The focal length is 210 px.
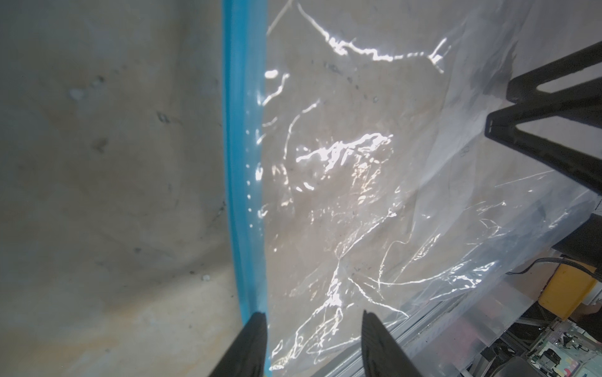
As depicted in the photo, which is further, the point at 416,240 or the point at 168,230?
the point at 416,240

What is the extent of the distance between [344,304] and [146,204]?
0.144 metres

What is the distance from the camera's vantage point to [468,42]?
11.6 centimetres

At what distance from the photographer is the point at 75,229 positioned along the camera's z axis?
0.074 metres

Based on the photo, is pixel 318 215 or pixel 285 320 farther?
pixel 285 320

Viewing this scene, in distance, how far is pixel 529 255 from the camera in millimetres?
338

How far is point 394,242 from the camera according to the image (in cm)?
15.7

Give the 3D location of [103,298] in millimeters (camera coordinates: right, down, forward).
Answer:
(-78, 41, 85)

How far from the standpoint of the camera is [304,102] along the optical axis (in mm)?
89

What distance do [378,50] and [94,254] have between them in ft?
0.446

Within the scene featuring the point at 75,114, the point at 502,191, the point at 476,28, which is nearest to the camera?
the point at 75,114

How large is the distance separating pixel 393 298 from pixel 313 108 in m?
0.183

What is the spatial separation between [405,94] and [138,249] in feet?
0.456

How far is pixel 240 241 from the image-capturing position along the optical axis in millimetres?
99

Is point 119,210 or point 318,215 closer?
point 119,210

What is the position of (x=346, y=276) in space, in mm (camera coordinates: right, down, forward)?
(33, 59, 148)

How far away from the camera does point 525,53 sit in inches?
5.52

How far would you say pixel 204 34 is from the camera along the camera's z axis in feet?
0.229

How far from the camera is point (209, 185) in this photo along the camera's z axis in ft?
0.286

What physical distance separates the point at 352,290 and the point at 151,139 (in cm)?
15.0

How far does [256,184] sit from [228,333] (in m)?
0.088

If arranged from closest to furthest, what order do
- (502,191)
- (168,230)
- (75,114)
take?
(75,114) < (168,230) < (502,191)

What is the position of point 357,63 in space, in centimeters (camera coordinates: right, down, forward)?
(2.5, -5.0, 9.3)
